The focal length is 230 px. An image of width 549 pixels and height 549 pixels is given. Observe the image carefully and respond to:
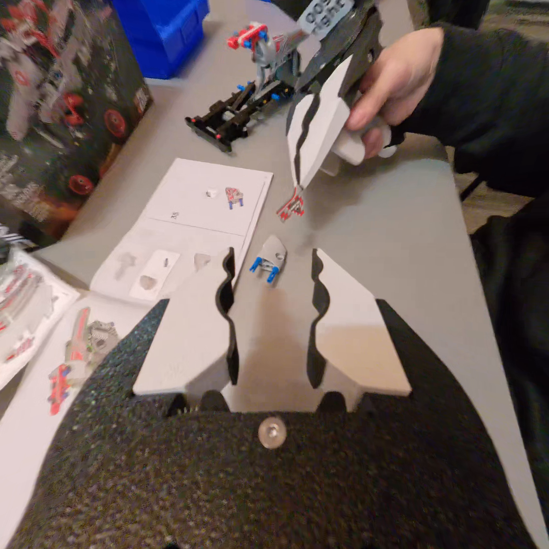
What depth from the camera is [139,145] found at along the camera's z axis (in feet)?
1.01

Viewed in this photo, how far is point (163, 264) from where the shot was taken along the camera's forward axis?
223 mm

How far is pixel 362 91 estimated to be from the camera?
19.8 centimetres

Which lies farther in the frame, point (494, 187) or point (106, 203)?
point (494, 187)

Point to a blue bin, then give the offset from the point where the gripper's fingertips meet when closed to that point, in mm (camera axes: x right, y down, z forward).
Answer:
(165,32), offset (-160, -342, 186)

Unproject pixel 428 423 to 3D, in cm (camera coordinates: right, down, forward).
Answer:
(3.7, 3.6, 5.5)

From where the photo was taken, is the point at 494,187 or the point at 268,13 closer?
the point at 494,187

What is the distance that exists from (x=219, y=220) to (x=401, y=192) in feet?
0.70

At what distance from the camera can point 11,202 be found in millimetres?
194

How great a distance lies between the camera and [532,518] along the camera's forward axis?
5.79 inches

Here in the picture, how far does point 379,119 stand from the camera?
0.23 meters

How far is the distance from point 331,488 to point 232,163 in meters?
0.32

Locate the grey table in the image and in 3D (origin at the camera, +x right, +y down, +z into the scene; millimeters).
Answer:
(370, 267), at (95, -7, 228)

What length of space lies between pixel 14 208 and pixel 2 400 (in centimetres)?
15.4

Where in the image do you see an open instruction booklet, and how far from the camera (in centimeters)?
(189,226), 24.7 centimeters

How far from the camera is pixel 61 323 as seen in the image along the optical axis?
17.5 centimetres

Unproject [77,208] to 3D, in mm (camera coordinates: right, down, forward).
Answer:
(-216, -72, 252)

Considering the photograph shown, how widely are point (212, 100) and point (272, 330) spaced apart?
1.197ft

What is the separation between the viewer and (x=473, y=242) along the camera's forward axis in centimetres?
30.7

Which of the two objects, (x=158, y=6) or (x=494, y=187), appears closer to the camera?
(x=494, y=187)
